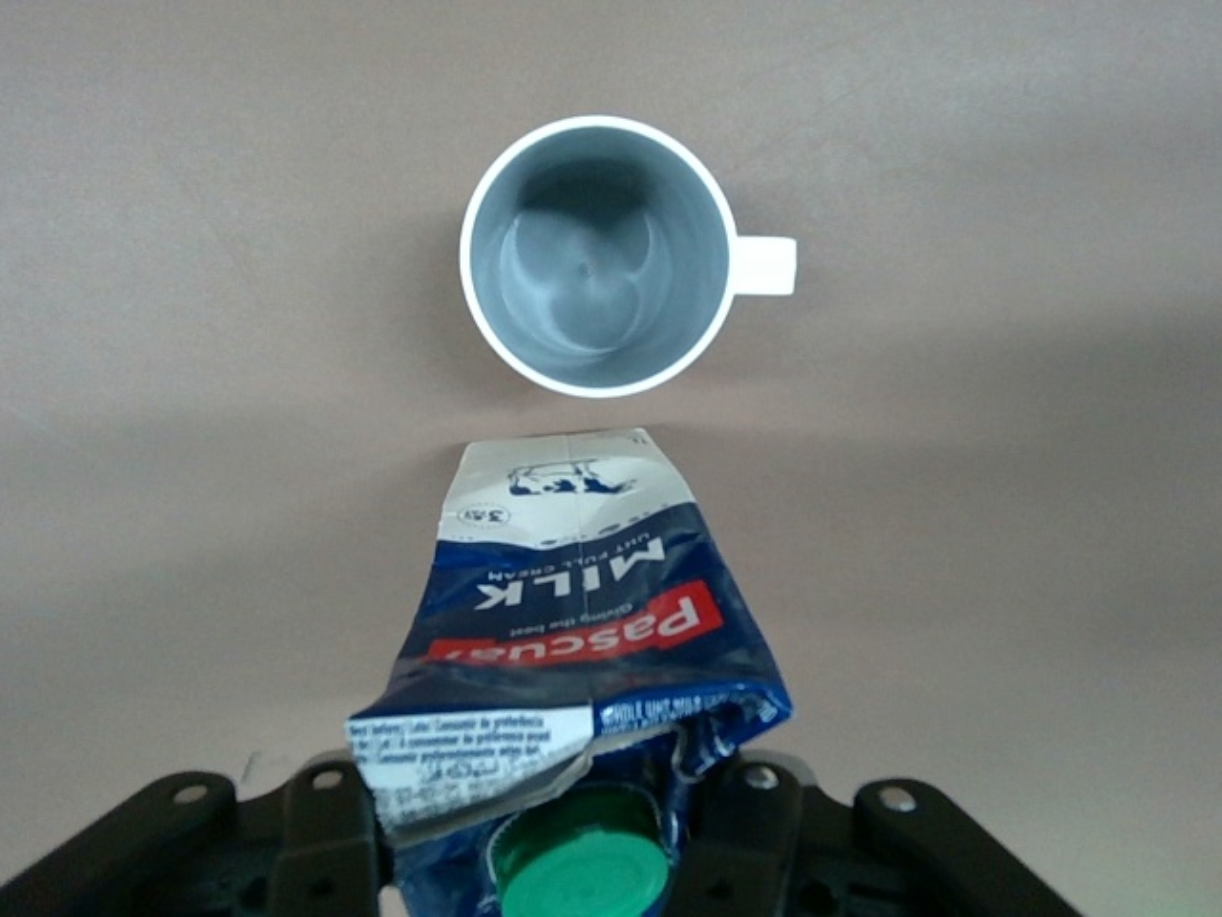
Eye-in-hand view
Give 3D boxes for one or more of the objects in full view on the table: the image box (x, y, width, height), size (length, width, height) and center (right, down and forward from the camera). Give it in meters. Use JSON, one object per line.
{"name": "white mug", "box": [460, 117, 336, 280], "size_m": [0.098, 0.081, 0.091], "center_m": [0.001, -0.063, 0.263]}

